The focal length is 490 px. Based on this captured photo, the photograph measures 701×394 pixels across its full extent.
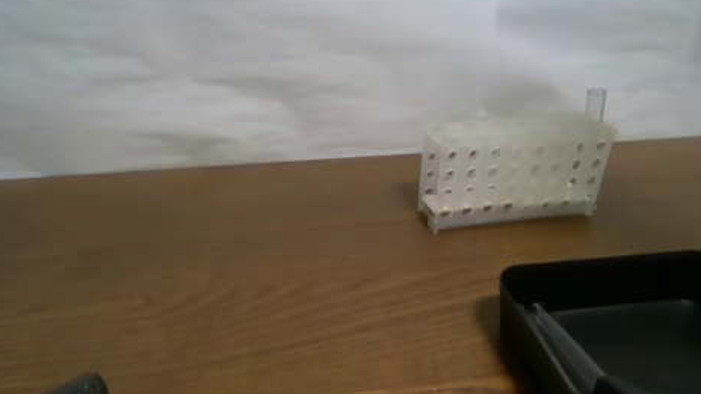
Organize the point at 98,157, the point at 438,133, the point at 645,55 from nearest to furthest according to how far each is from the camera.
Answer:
the point at 438,133, the point at 98,157, the point at 645,55

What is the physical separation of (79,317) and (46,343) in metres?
0.030

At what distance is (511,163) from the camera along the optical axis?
464 mm

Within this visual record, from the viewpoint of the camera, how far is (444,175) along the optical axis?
0.456m

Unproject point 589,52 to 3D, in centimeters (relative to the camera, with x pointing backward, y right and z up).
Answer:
(-63.3, 30.3, 18.3)

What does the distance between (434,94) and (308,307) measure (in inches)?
13.97

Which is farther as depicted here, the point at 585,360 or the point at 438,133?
the point at 438,133

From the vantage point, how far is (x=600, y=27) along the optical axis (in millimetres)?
620

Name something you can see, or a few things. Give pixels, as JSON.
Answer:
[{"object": "clear tube", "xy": [559, 349]}]

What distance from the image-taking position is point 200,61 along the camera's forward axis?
0.565 m

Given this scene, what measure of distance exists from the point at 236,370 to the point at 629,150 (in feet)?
1.993

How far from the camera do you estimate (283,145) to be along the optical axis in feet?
2.060

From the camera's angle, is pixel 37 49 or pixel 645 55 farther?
pixel 645 55

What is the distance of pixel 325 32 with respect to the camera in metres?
0.572

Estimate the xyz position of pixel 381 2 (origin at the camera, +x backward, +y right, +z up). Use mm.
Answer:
(-566, 35, 219)

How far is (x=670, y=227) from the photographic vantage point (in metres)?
0.492

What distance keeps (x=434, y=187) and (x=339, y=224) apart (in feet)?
0.332

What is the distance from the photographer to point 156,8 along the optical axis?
0.533m
